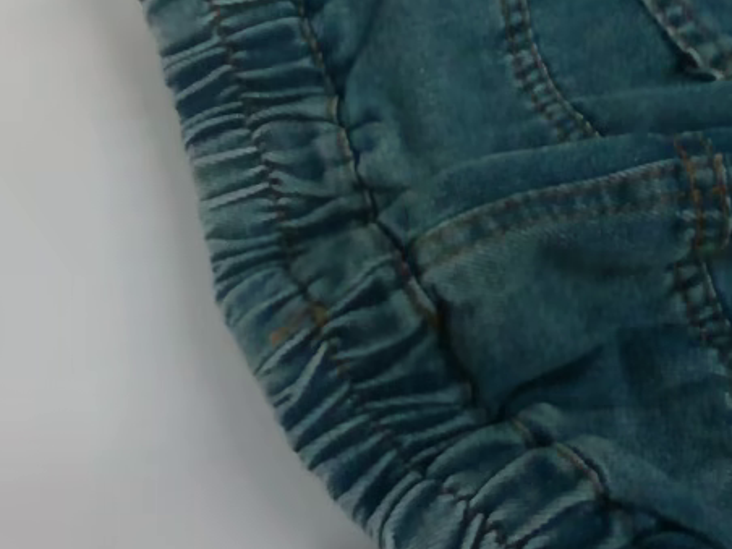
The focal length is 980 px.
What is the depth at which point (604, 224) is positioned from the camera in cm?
23.0

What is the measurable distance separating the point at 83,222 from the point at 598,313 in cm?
12.9

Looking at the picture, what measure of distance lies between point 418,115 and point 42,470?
0.12 metres

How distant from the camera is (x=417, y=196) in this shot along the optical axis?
240 millimetres

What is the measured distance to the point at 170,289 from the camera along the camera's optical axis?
0.24m

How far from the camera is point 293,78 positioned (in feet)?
0.81

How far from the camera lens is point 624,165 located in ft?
0.78

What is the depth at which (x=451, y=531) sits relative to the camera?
0.682 feet

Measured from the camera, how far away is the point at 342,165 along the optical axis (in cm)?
24.3

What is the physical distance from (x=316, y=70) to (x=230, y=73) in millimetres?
22

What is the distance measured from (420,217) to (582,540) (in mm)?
83

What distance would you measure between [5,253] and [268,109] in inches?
2.93

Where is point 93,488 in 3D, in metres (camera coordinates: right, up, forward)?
(-0.062, -0.048, 0.228)

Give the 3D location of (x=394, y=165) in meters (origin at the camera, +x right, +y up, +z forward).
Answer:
(0.007, 0.027, 0.242)

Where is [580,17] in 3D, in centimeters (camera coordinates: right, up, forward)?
(5.6, 6.8, 25.7)

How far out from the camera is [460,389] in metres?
0.23

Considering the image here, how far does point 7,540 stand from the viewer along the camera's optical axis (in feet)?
0.74

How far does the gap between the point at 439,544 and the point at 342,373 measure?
0.04 m
